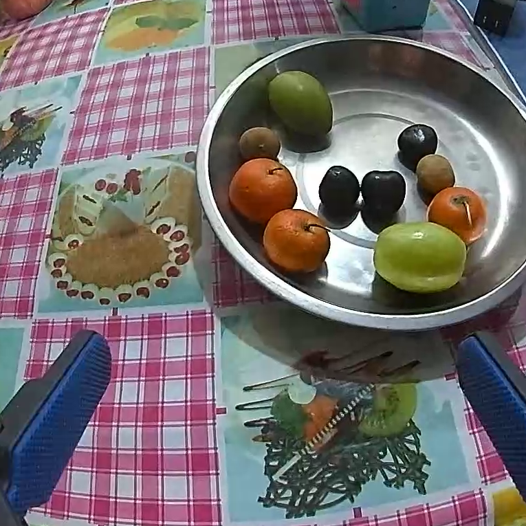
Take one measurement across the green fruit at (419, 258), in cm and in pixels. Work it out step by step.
Actual span ≈ 3.7 cm
Edges: (419, 222), (419, 292)
Span in pixels = 292 - 222 = 70 px
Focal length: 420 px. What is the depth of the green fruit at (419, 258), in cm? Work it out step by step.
Distance = focal length * actual span / span in pixels = 420 * 3.7 / 70 = 22.2 cm
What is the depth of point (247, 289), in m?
0.243
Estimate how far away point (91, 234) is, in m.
0.268
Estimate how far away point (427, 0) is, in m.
0.347
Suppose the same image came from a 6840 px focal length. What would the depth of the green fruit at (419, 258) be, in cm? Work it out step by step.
Distance = focal length * actual span / span in pixels = 6840 * 3.7 / 70 = 361.5 cm
